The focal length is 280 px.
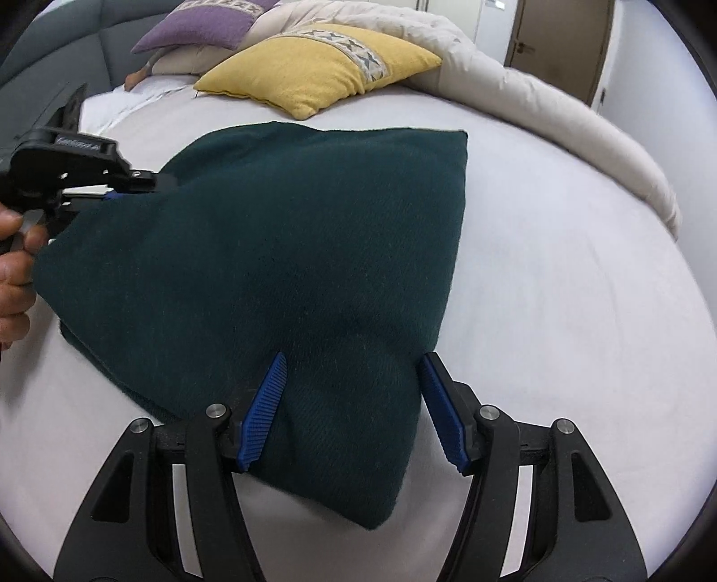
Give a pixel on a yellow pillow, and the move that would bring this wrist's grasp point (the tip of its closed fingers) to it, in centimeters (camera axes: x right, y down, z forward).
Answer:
(323, 67), offset (-5.2, -46.2, 27.2)

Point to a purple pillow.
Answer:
(201, 27)

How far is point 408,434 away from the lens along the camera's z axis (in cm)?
11.0

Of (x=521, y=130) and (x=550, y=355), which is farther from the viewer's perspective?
(x=521, y=130)

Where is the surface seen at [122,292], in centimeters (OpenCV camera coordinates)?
(-16.2, 0.2, 14.7)

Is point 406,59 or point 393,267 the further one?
point 406,59

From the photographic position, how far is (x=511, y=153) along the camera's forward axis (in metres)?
0.337

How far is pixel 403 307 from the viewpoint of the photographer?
0.135 meters

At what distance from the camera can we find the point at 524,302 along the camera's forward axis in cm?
16.1

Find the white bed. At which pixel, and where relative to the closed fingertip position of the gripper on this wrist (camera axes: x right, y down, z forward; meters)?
(559, 278), offset (0.170, -0.045, 0.048)

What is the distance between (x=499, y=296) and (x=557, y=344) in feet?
0.181

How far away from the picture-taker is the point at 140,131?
0.340 m

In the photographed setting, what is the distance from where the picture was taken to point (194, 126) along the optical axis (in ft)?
1.070

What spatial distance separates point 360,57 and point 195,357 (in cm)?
60.4

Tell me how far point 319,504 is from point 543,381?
0.140 metres

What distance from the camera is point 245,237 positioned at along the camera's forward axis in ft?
0.518

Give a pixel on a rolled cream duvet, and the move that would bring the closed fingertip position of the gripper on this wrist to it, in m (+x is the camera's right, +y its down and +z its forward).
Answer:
[537,103], offset (0.428, -0.460, 0.280)

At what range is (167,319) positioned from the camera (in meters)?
0.141

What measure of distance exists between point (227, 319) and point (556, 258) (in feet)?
0.838

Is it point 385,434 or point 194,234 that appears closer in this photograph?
point 385,434

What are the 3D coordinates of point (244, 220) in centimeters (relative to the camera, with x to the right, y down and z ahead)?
(-6.7, -4.4, 16.3)

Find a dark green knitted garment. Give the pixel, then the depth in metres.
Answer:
[287, 250], 0.149 metres
